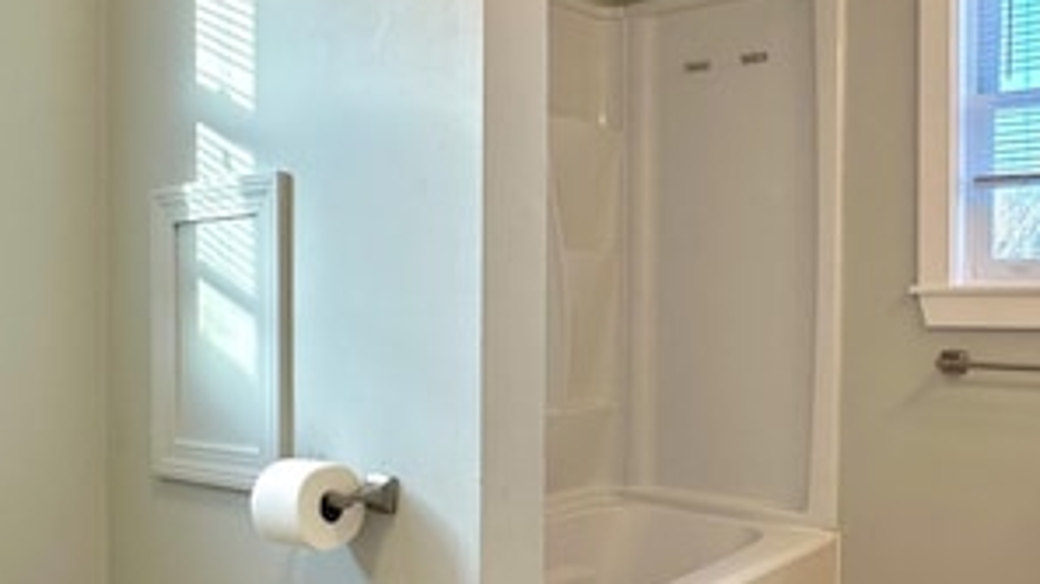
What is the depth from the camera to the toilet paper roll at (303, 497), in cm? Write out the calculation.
Edge pixels: (248, 505), (363, 506)
Physical size across the line of sight ≈ 16.1 cm
Size in the image = √((363 - 248)² + (506 - 505)²) = 115 px
Focal length ≈ 990 px
Distance = focal length × physical size / size in the image = 990 × 16.1 / 115 = 138.6 cm
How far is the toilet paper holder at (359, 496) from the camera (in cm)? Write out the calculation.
Edge pixels: (319, 502), (400, 494)
Physical size across the line of sight ≈ 11.6 cm
Size in the image = √((400 - 319)² + (502 - 494)²) = 81 px
Distance = focal length × physical size / size in the image = 990 × 11.6 / 81 = 141.8 cm
